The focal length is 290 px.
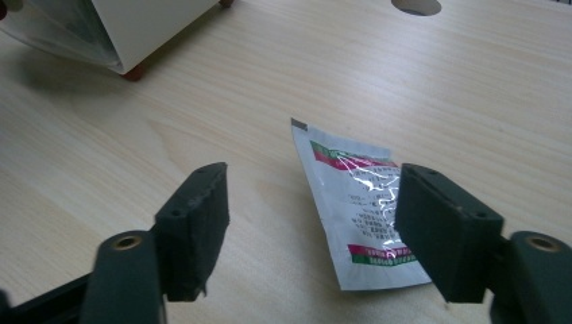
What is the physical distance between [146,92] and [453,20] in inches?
10.99

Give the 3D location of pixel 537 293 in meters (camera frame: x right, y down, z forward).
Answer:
(0.044, 0.023, 0.051)

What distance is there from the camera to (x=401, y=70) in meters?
0.227

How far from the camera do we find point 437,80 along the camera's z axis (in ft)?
0.728

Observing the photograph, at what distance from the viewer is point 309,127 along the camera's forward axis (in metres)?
0.156

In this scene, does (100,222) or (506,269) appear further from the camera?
(100,222)

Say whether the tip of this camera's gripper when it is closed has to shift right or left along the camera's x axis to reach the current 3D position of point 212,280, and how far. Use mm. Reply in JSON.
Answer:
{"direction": "left", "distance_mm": 42}

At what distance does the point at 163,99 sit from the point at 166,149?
0.045 m

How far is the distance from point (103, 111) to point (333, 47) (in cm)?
17.9

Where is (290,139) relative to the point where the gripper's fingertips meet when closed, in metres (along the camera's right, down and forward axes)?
(-0.006, -0.020, 0.071)

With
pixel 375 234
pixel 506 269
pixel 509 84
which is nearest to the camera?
pixel 506 269

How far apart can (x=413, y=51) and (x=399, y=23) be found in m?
0.044

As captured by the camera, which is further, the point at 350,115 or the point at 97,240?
the point at 350,115

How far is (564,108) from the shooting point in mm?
207

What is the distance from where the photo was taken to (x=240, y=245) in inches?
5.65

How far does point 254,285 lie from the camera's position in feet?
0.436

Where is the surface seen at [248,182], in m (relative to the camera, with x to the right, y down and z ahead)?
(-0.020, 0.012, 0.164)

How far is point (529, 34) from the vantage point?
0.866 feet

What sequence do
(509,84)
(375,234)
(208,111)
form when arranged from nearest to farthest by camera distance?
1. (375,234)
2. (208,111)
3. (509,84)

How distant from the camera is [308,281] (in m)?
0.135

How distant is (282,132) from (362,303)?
10.5 centimetres

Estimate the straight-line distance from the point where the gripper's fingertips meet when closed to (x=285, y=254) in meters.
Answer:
0.049

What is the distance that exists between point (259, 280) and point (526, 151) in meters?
0.181

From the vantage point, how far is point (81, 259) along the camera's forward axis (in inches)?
5.40

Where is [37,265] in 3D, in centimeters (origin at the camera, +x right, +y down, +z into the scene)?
(-11.5, 4.8, 13.5)

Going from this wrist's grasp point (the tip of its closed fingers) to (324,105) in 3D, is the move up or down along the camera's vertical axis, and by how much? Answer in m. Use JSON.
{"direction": "up", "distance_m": 0.045}
